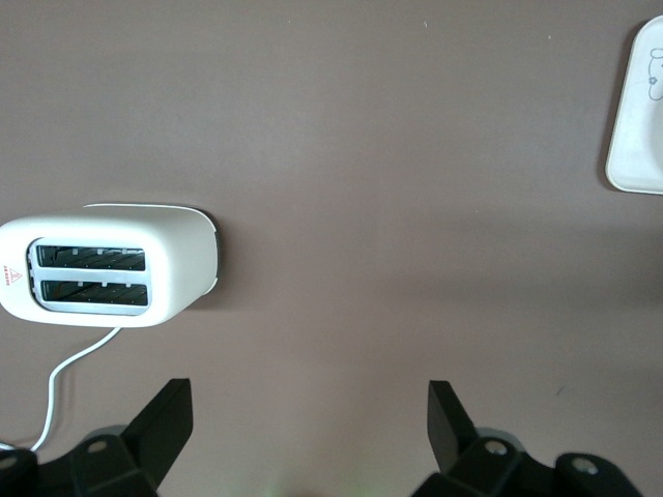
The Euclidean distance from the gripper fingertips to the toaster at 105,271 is four hundred two millimetres.
